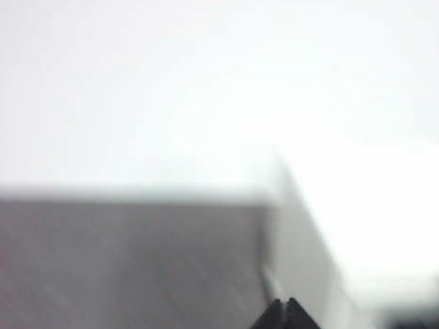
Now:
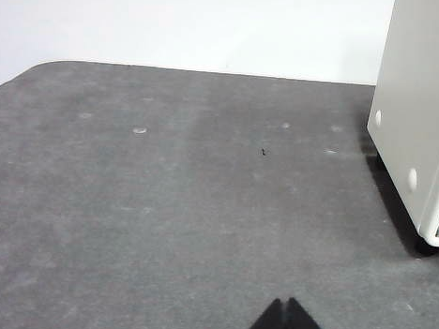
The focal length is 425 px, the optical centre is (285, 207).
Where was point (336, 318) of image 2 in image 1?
out of view
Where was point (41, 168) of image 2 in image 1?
out of view
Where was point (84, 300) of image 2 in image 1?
out of view
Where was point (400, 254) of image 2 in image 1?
out of view
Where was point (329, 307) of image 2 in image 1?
out of view
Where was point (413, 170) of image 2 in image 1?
out of view
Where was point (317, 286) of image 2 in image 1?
out of view
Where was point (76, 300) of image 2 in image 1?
out of view
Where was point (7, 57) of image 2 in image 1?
out of view
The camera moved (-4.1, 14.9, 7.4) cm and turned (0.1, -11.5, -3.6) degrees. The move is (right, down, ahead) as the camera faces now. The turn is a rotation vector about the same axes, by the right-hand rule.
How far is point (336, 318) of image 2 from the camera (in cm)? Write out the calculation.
In image 1: out of view, so can't triangulate
Depth by eye ≈ 27.9 cm
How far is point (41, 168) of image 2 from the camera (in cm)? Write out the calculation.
In image 1: out of view, so can't triangulate
Depth by eye ≈ 40.1 cm
